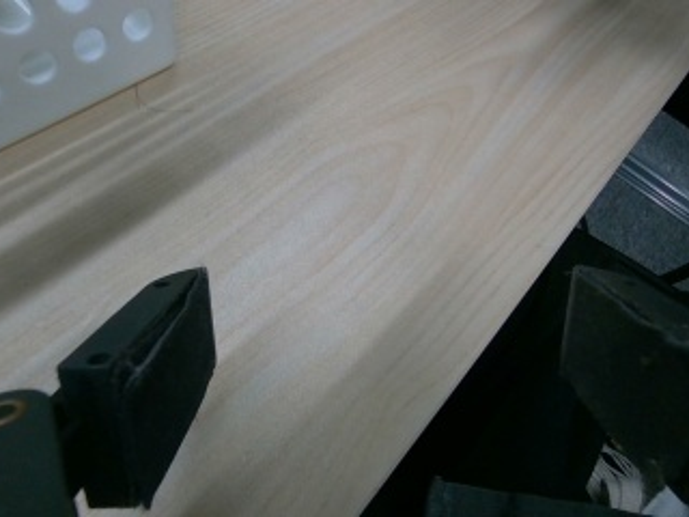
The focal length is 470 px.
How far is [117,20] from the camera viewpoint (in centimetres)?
12.9

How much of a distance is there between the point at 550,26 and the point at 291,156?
0.15 m

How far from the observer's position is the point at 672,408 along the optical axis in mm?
66

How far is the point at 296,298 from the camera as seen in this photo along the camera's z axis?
12.9cm

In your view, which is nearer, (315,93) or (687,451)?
(687,451)

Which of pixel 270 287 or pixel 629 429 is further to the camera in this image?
pixel 270 287

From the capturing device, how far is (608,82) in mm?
200

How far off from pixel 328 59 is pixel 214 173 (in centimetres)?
6.8

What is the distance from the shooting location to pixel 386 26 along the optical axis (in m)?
0.19

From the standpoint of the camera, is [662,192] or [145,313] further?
[662,192]

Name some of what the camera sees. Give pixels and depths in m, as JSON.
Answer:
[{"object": "basket", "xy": [16, 74], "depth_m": 0.120}]

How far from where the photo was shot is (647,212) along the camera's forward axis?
40.68 inches

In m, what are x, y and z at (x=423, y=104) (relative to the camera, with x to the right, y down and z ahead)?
(0.029, -0.057, 0.173)

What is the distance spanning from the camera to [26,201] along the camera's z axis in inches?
5.04

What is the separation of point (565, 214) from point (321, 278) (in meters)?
0.09

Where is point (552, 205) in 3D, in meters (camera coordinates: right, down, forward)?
(0.072, -0.018, 0.161)

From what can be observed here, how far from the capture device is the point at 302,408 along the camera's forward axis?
0.378ft

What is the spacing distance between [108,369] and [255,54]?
5.59 inches
